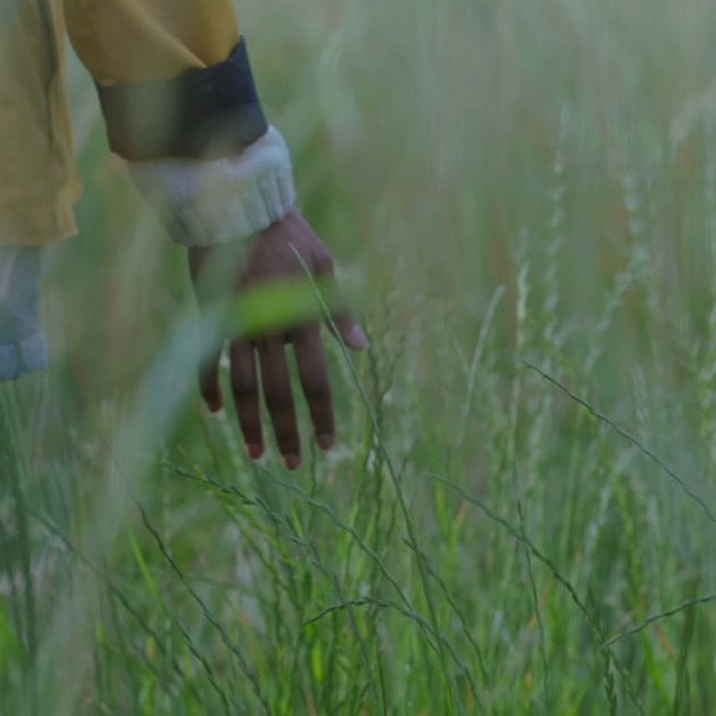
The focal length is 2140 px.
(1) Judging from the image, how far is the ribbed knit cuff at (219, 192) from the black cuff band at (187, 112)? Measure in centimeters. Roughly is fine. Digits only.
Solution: 5
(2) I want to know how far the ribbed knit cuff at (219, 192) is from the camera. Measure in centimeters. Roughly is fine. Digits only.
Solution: 134
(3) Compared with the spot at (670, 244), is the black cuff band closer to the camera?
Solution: yep
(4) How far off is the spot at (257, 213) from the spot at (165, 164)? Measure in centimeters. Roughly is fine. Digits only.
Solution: 7
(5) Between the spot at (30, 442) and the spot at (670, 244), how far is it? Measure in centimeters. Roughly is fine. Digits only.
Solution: 69
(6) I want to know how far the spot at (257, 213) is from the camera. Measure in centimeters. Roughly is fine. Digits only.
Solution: 136
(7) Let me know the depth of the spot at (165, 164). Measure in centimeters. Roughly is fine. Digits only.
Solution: 135
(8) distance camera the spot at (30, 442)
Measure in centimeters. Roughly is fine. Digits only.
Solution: 131
